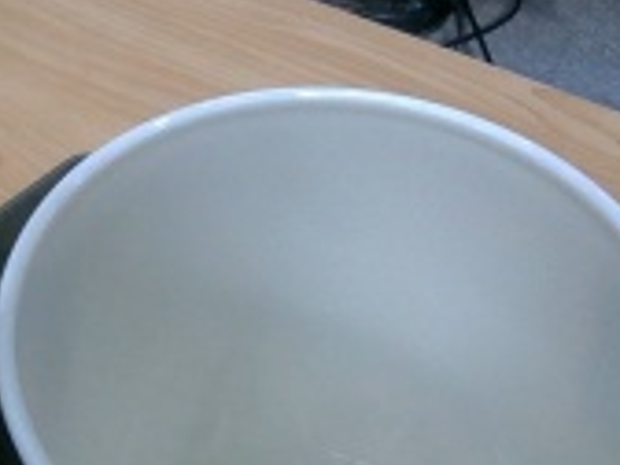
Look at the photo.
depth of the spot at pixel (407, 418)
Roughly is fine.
Roughly 13 centimeters from the viewpoint.
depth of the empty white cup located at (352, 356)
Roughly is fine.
Roughly 13 centimeters from the viewpoint.
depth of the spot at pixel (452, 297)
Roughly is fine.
Roughly 11 centimeters from the viewpoint.
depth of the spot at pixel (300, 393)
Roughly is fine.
Roughly 13 centimeters from the viewpoint.
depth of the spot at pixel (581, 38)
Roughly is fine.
Roughly 160 centimeters from the viewpoint.
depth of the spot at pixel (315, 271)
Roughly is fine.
Roughly 12 centimeters from the viewpoint.
